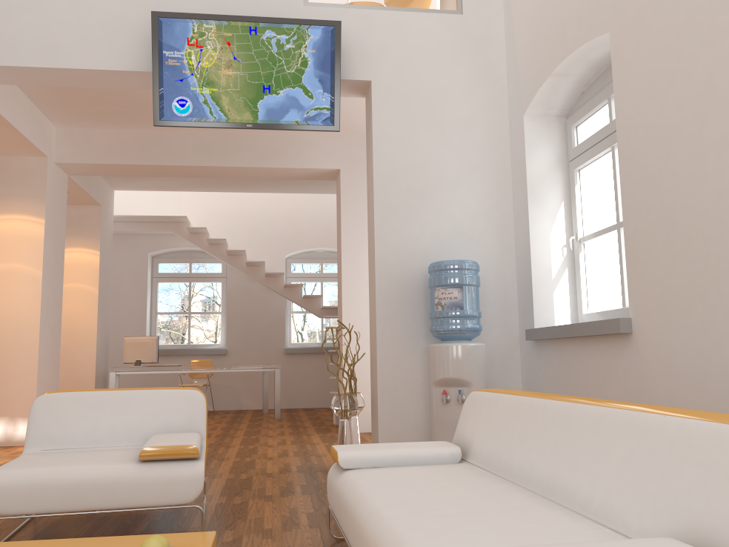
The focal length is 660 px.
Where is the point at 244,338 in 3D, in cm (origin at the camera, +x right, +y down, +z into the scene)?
(-203, 109, 1108)

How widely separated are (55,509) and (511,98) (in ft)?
13.9

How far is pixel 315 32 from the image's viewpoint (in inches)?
194

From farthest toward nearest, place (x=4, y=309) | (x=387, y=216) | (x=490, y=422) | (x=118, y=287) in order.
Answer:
(x=118, y=287) → (x=4, y=309) → (x=387, y=216) → (x=490, y=422)

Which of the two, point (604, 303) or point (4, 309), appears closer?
point (604, 303)

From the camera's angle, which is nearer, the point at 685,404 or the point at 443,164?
the point at 685,404

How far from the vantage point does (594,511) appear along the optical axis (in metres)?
1.77

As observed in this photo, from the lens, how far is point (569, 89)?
15.5 feet

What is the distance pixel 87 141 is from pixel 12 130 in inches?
43.8

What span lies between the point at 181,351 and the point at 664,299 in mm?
8918

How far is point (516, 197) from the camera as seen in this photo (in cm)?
517

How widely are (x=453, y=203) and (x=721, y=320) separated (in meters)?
2.61

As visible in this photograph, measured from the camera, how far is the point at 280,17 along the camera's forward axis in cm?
517

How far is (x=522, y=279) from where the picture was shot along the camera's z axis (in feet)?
16.5

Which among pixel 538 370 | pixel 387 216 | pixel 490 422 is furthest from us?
pixel 387 216

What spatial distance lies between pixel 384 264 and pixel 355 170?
2856 mm

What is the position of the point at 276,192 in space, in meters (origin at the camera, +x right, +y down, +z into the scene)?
(-1.36, -1.26, 10.19)

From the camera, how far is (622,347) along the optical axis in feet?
11.8

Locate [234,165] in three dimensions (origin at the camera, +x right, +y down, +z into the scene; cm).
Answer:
(-148, -122, 745)

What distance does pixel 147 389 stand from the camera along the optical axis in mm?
3636

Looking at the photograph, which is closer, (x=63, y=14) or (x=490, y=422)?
(x=490, y=422)

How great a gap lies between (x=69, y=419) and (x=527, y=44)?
4.02 metres

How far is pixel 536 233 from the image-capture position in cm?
490
